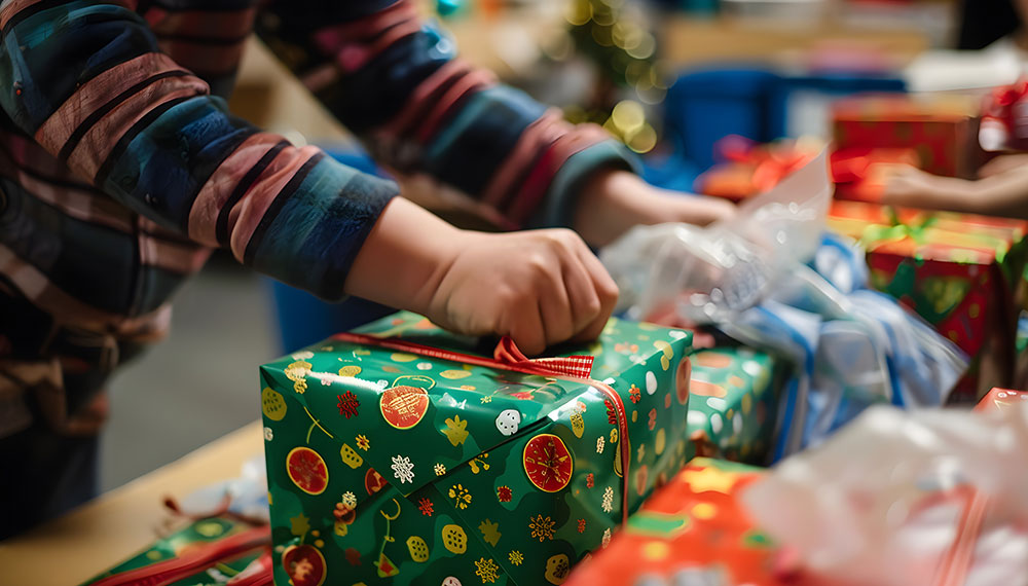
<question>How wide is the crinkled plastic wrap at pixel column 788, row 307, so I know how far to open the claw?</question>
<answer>286 mm wide.</answer>
